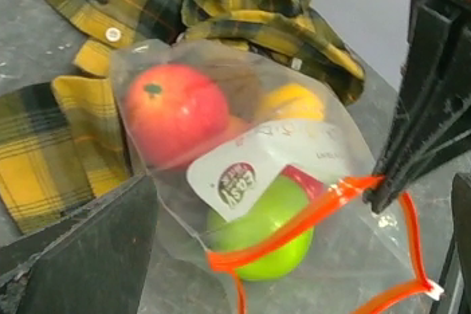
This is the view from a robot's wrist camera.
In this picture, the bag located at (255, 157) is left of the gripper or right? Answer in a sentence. That's left.
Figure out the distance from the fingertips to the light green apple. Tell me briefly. Estimated at 0.139 m.
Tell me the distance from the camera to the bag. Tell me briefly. About 0.293 m from the camera.
